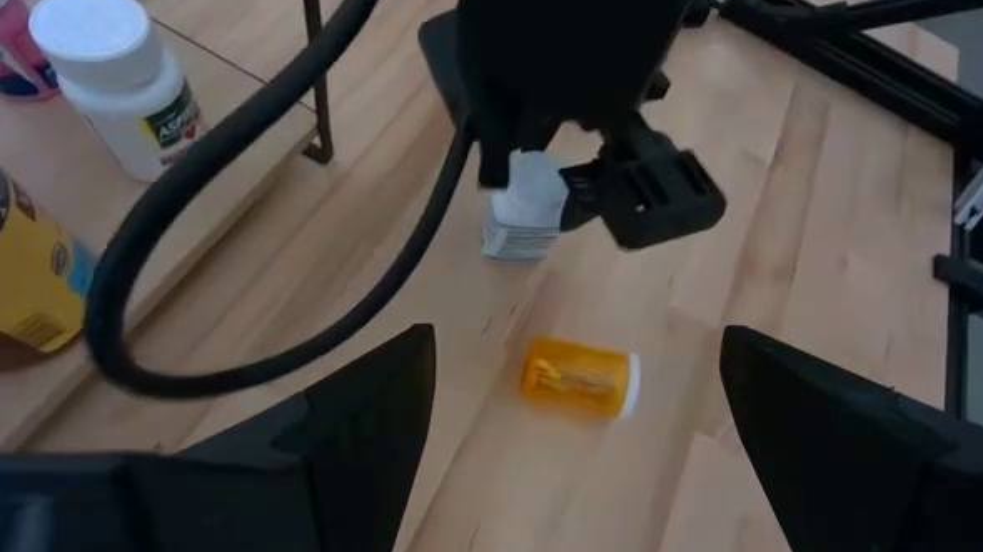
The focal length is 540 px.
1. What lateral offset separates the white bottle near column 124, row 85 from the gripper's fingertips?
0.200 meters to the left
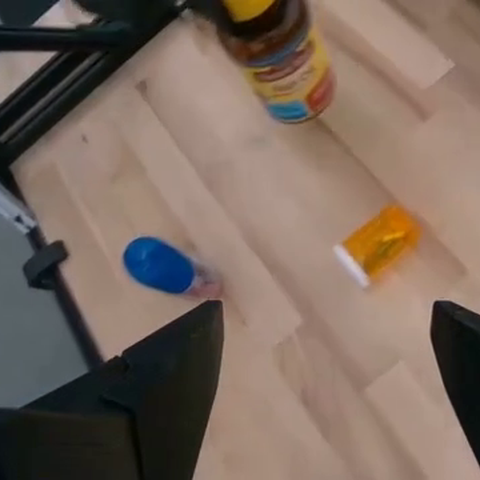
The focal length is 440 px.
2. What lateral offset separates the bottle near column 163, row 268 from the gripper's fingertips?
0.116 meters to the left
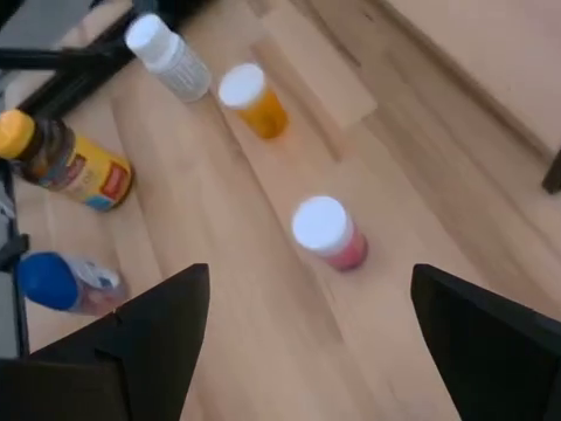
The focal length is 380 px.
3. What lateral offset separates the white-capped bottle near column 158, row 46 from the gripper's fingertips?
0.134 meters to the left
